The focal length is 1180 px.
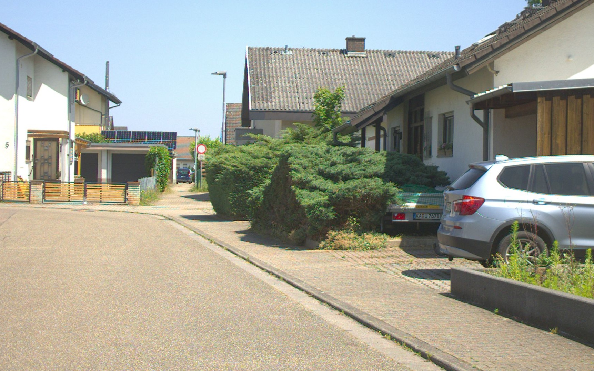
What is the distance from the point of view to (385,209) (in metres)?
22.2

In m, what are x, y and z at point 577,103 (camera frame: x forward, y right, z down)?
(18.90, 4.49, -1.31)

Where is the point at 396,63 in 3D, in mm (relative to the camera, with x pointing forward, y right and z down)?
(54946, 4620, -5615)

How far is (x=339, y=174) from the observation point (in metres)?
23.8

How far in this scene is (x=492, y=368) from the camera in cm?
929

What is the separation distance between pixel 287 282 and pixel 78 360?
7.43m

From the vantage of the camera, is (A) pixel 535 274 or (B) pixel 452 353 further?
(A) pixel 535 274

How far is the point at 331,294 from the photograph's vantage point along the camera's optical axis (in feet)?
48.3

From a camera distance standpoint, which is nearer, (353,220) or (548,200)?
(548,200)

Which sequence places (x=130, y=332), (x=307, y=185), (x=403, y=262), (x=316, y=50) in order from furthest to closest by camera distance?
(x=316, y=50)
(x=307, y=185)
(x=403, y=262)
(x=130, y=332)

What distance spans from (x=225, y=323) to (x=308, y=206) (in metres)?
12.4

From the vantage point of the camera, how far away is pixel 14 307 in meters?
12.6

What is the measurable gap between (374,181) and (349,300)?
8115mm

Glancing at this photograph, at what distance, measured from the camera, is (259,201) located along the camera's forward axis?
28389 mm

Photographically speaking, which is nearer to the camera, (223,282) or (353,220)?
(223,282)

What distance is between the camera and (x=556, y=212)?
51.4 ft

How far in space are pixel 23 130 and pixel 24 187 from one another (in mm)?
3852

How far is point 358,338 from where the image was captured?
36.6ft

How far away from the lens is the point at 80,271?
16920mm

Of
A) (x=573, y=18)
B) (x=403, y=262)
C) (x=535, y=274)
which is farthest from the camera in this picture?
(x=573, y=18)

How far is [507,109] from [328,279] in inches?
280

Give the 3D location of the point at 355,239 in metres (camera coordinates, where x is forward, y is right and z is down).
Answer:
(21.88, 1.09, 1.00)

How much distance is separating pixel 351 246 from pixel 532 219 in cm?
656
